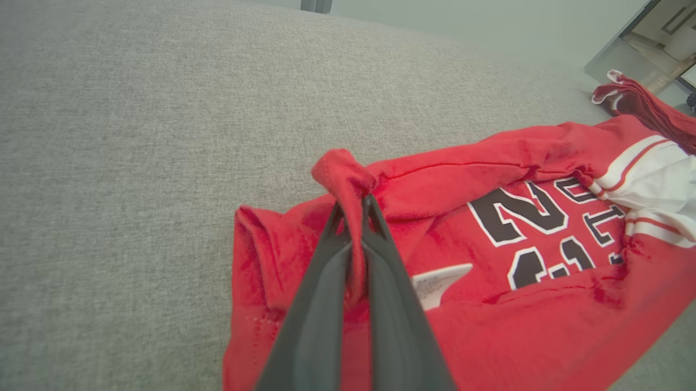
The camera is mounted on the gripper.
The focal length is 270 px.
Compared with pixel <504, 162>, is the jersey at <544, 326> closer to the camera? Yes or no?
Yes.
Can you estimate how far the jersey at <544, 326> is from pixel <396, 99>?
17.1 centimetres.
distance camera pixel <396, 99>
20.7 centimetres.
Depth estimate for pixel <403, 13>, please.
62.2 centimetres.
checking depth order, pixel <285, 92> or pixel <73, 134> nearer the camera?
Pixel <73, 134>.
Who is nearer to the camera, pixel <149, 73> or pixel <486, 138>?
Pixel <149, 73>.
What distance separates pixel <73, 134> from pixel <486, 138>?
25.0 centimetres.
